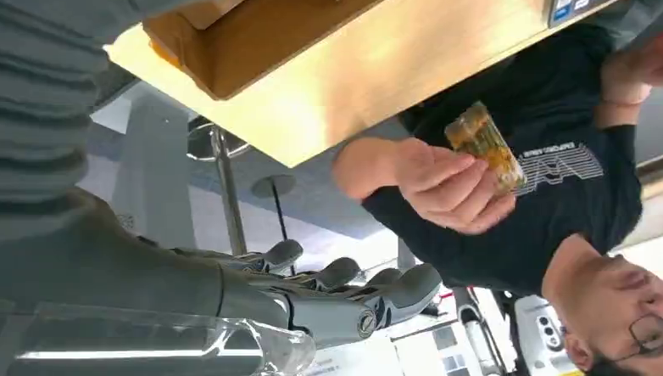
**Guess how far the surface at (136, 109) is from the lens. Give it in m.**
approximately 1.301 metres

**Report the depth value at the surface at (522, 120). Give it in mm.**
approximately 673 millimetres

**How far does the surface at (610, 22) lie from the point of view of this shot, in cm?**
approximately 71.6 centimetres

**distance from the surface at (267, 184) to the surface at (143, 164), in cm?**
approximately 112.2 centimetres

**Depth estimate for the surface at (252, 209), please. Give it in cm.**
approximately 256.4 centimetres

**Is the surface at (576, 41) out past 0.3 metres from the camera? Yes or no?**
yes

